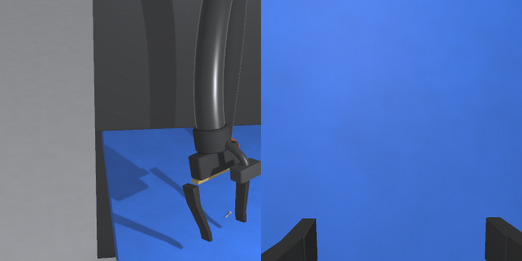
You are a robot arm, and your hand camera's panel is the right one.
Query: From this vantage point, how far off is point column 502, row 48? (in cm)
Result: 20.1
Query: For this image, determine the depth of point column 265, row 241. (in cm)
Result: 14.6
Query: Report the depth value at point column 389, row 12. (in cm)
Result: 20.4
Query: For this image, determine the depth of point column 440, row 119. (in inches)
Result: 7.1
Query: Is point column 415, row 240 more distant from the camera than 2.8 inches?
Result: Yes.
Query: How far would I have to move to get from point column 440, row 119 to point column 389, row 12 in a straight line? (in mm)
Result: 103
